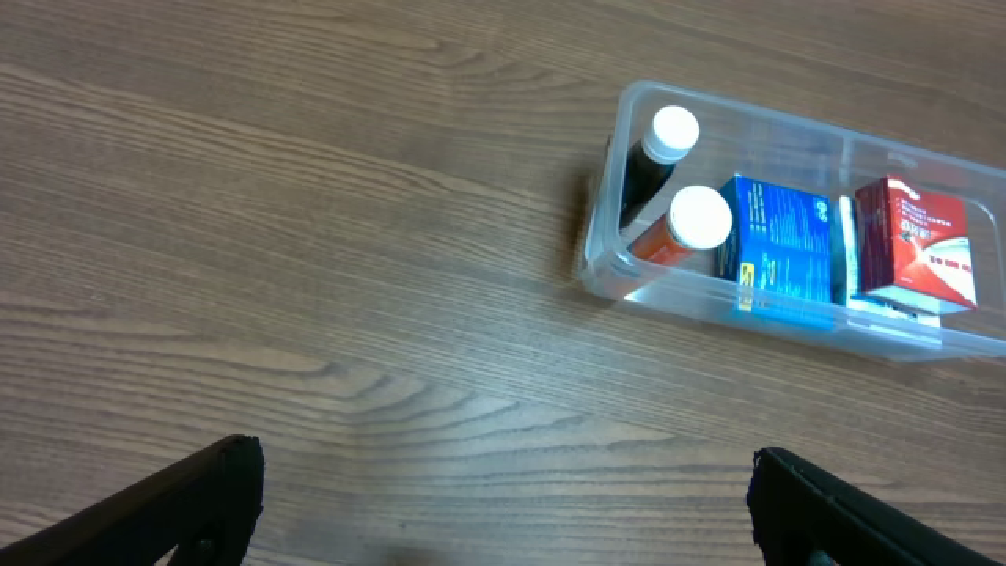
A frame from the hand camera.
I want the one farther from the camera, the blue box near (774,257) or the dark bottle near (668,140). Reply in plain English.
Between the blue box near (774,257) and the dark bottle near (668,140), the greater distance from the camera belongs to the blue box.
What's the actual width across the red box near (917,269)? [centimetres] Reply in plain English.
To grasp the red box near (917,269), the gripper must open about 7.7 cm.
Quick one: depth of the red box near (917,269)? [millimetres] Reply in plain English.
Looking through the camera, the red box near (917,269) is about 350 mm away.
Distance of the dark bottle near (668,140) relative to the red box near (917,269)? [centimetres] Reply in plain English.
The red box near (917,269) and the dark bottle near (668,140) sit about 20.8 cm from each other.
